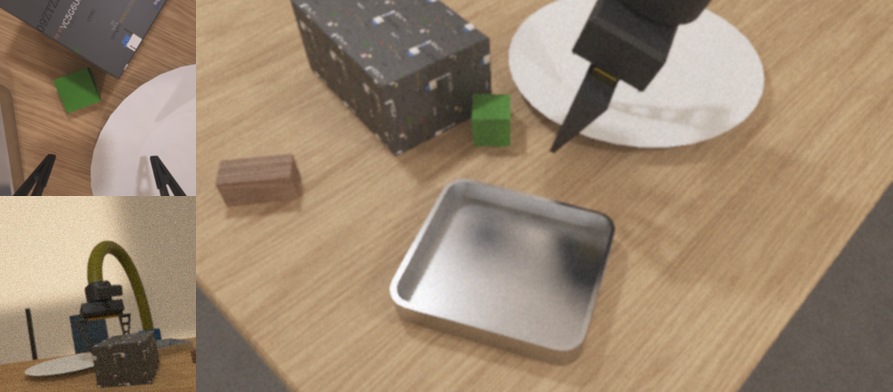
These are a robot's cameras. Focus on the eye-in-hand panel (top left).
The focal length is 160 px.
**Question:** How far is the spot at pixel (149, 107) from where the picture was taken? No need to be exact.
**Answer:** 15 centimeters.

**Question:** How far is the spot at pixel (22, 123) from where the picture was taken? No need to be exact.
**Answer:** 16 centimeters.

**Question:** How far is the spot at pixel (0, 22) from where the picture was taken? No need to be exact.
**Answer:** 15 centimeters.

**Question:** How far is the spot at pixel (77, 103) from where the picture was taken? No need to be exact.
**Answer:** 13 centimeters.

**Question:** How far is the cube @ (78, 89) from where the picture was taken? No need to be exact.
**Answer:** 13 centimeters.

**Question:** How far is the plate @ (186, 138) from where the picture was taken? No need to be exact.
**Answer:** 16 centimeters.

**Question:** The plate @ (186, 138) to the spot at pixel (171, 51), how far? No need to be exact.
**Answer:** 9 centimeters.

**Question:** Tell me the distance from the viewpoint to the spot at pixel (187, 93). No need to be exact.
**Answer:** 14 centimeters.

